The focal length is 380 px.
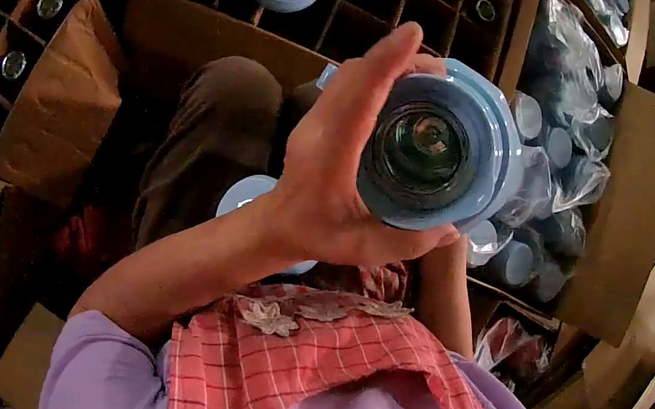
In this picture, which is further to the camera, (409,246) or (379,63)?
(409,246)

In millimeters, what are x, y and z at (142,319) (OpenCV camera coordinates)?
(-130, 84, 235)

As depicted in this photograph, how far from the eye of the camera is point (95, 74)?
1.666 feet

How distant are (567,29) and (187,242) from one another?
84.0 centimetres

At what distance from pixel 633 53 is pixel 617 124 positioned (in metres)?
0.249

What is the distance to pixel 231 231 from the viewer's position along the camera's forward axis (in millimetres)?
233

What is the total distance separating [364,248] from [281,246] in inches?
2.15

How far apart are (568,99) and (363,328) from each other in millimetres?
702

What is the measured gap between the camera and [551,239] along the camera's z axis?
73.3 centimetres

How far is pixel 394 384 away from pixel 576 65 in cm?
79.2

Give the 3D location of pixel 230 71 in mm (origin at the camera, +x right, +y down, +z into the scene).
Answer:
(-92, -127, 334)

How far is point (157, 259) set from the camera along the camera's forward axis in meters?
0.239

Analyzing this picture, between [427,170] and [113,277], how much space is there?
236 millimetres

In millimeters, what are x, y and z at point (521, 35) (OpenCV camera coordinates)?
(402, -340, 634)

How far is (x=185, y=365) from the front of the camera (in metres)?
0.197

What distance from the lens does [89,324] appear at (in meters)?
0.226

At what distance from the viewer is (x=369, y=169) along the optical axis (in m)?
0.201

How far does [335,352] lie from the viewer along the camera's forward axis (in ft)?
0.798

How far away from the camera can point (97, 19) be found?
1.532ft
